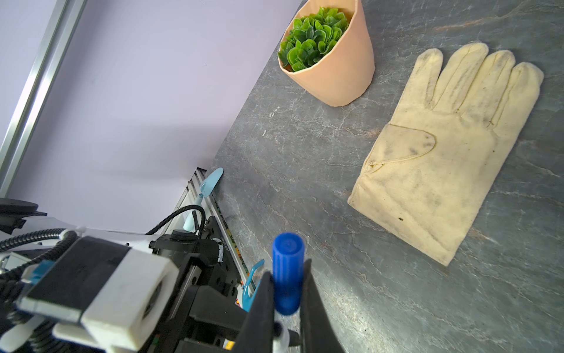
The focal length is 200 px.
Operator: Sorting the blue cap at pixel column 288, row 249 and the glove by pixel x in ascending order, which comes first, the blue cap at pixel column 288, row 249 or the glove?
Robot: The blue cap
Operator: Which of the blue cap at pixel column 288, row 249 or the glove would a compact lightbox less easily hold for photographing?
Robot: The glove
Operator: A gripper starting at the camera moves straight at a fixed speed. Which of the blue cap at pixel column 288, row 249 or the glove takes less time to reach?
Robot: The blue cap
Operator: If a robot asked for the item further left, in the camera's view, chose wrongly, which did it take, the blue cap at pixel column 288, row 249 or the glove?
Robot: The glove
Operator: If someone subtracted the length of the blue cap at pixel column 288, row 249 from the length of the glove and got a positive number, did they make an error?
Robot: No
